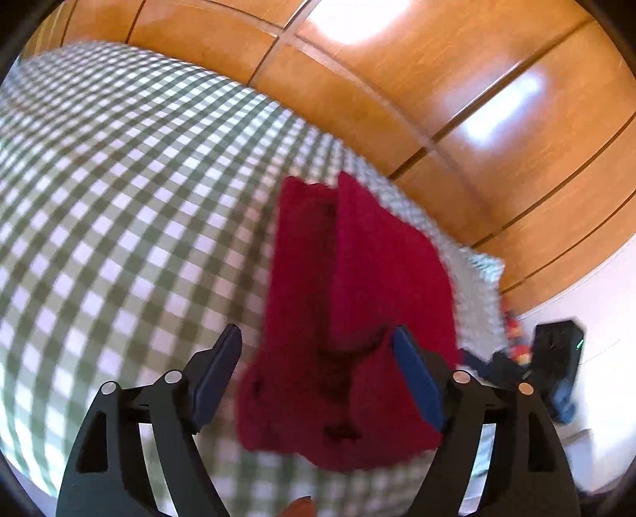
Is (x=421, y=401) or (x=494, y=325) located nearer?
(x=421, y=401)

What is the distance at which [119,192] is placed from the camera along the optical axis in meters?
0.15

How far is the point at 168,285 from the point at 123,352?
59 mm

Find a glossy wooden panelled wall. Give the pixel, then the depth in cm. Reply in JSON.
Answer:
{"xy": [437, 80], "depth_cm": 34.6}

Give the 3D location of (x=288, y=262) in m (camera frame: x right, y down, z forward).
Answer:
(-0.023, -0.002, 0.188)

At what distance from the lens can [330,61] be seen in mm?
351

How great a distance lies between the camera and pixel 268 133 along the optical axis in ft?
1.05

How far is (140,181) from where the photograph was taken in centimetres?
16.9

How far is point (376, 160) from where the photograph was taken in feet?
1.68

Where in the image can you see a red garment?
[357,298]

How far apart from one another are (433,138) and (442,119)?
2.01 inches

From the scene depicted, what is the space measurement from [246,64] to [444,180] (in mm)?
522

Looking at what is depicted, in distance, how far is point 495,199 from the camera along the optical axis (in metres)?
0.54

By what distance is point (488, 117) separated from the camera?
37.6 cm

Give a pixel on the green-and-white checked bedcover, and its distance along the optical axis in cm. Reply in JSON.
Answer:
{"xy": [119, 199], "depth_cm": 15.0}

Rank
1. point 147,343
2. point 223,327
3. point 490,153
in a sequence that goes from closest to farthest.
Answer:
1. point 147,343
2. point 223,327
3. point 490,153

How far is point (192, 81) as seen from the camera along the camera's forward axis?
0.27 meters

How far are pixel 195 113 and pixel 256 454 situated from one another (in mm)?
372

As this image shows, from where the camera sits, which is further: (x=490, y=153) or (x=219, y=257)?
(x=490, y=153)

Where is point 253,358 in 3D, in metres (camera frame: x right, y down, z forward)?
(-0.047, 0.068, 0.167)
